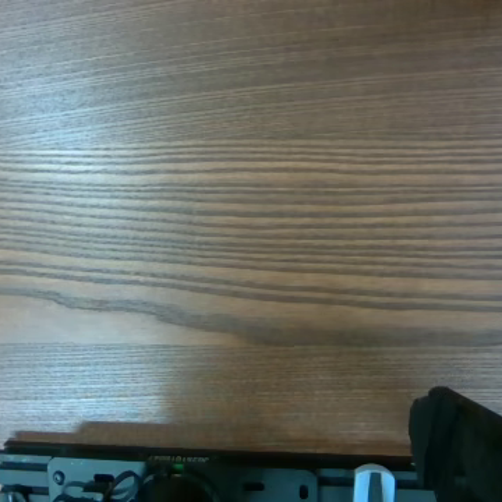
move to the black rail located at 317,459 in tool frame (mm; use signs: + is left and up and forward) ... [-80, -208, 158]
